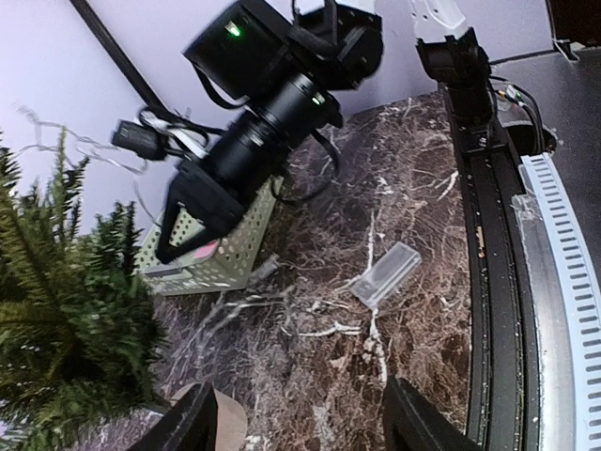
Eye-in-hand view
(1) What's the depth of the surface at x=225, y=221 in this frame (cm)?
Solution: That's 23.9 cm.
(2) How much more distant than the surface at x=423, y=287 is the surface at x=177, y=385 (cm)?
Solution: By about 6.6 cm.
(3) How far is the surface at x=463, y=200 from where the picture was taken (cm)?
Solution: 34.7 cm.
